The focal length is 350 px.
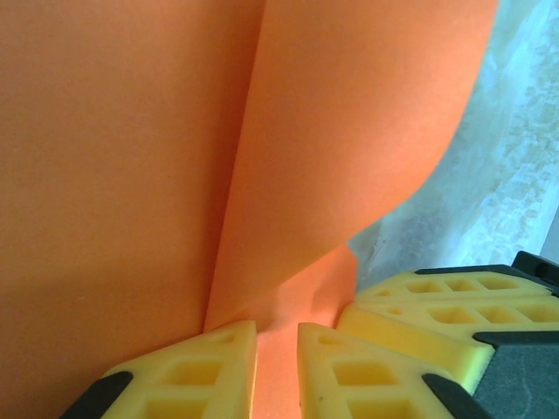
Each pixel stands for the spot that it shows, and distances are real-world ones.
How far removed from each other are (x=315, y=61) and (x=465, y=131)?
103 millimetres

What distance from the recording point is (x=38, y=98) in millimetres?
48

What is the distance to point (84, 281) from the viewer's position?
61 millimetres

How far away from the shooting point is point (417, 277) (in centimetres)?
13.5

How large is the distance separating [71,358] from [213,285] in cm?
3.3

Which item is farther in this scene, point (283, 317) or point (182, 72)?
point (283, 317)

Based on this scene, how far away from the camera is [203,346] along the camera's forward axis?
0.074 meters

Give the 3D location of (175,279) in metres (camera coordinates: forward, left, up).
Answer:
(0.076, 0.022, -0.015)

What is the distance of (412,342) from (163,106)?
86 millimetres

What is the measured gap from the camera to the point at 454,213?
17.4cm

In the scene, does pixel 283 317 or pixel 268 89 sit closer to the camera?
pixel 268 89

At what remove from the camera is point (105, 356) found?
0.068 m

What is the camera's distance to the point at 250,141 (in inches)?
3.22

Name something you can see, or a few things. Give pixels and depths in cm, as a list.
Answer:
- orange sheet (132, 175): 6.2 cm

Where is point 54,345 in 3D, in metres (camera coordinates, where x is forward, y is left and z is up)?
(0.061, 0.039, -0.024)

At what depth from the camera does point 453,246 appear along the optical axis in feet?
0.623

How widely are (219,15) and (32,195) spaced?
1.79 inches

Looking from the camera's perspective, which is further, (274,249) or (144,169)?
(274,249)
